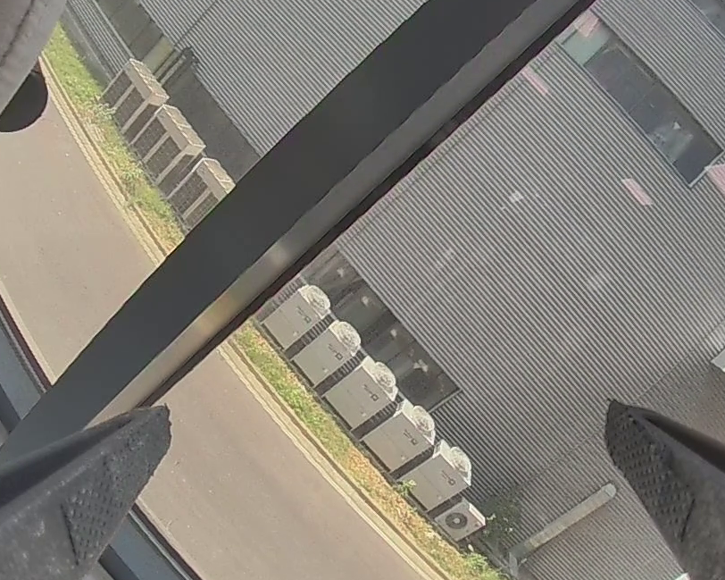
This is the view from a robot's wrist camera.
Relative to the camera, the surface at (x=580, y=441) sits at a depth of 567 mm.
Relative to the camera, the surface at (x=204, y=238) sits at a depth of 412 mm.
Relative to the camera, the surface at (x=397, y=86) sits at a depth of 348 mm.
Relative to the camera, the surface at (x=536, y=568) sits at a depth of 614 mm.
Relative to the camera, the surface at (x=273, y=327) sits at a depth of 608 mm.
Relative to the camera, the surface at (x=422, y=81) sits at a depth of 343 mm.
